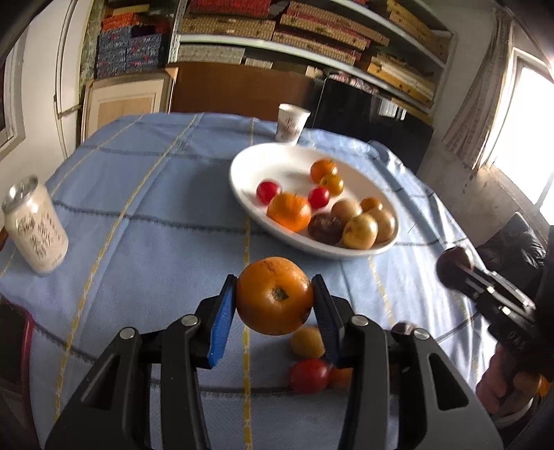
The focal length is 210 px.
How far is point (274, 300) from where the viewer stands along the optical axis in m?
0.101

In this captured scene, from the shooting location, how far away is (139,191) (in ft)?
0.803

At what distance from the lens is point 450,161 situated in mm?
1114

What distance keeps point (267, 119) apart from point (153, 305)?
4.111 feet

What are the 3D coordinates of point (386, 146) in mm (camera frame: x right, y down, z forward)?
(791, -569, 1263)

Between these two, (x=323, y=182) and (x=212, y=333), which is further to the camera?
(x=323, y=182)

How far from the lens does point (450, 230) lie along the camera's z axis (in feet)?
1.202

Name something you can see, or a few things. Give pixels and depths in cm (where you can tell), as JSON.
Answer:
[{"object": "large orange", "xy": [274, 295], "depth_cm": 10.3}, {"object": "red tomato", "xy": [309, 376], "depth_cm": 12.0}, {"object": "blue checked tablecloth", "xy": [156, 225], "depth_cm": 21.4}, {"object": "small yellow-orange fruit", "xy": [307, 342], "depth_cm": 14.2}, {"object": "white drink can", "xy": [35, 228]}]

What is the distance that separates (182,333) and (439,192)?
1.787 meters

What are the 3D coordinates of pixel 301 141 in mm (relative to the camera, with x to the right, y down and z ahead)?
(68, -219, 500)

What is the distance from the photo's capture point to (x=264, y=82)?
102.4 centimetres

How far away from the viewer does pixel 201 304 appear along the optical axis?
92 mm

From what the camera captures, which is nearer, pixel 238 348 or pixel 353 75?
pixel 238 348

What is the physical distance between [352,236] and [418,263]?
15.9 centimetres

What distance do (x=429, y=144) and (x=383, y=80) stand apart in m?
0.646

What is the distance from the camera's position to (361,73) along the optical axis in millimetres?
1028

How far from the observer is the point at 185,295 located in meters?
0.169

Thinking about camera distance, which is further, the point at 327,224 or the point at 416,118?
the point at 416,118
